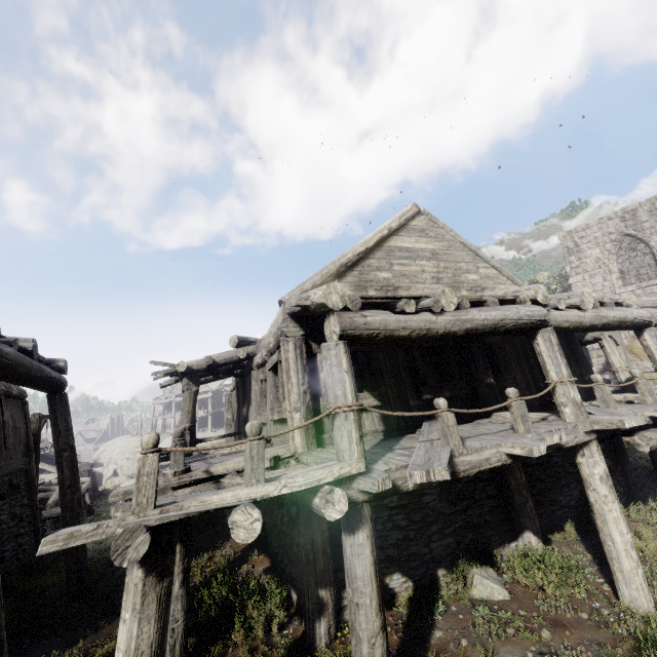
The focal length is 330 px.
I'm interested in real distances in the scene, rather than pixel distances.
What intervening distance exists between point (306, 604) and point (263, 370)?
5918 millimetres

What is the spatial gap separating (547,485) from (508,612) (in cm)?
388

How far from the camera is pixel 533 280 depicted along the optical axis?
28172mm

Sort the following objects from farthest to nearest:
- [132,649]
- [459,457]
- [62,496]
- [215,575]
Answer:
[62,496], [215,575], [459,457], [132,649]

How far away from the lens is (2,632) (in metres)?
4.08

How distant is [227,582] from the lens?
6207 millimetres

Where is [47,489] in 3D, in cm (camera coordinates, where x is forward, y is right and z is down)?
(2223, -1900, 1087)

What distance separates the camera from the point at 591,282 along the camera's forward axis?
62.8ft

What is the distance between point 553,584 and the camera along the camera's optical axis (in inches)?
228

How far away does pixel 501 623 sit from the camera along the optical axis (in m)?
5.26

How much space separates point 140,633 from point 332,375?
3239mm

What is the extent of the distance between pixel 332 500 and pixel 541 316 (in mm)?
5387

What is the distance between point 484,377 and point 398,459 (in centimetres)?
432

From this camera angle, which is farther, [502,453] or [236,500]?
[502,453]

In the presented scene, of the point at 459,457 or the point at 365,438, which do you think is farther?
the point at 365,438

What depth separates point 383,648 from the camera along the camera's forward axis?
3.67 m

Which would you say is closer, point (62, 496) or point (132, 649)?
point (132, 649)

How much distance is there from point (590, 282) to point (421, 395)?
18.2 meters

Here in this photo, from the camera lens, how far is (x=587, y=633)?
16.0ft

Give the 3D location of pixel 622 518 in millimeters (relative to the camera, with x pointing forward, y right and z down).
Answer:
(5441, 4872, 3154)

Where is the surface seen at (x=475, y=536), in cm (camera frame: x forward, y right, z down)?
(690, 310, 437)

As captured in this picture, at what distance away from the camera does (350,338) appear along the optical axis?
195 inches

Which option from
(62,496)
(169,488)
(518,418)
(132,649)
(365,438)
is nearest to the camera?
(132,649)
